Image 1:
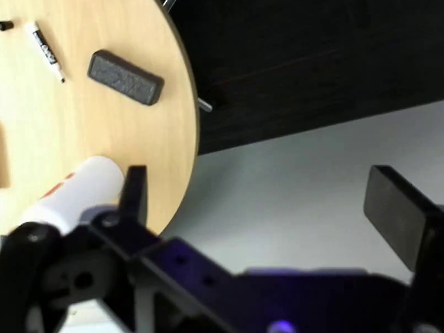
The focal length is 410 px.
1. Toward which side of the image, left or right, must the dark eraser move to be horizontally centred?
right
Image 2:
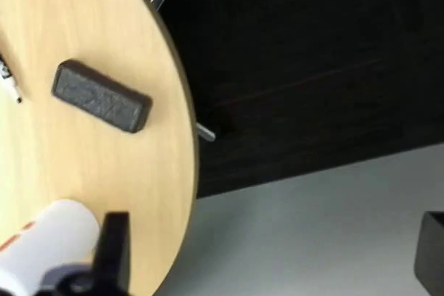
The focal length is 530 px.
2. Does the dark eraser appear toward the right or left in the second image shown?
left
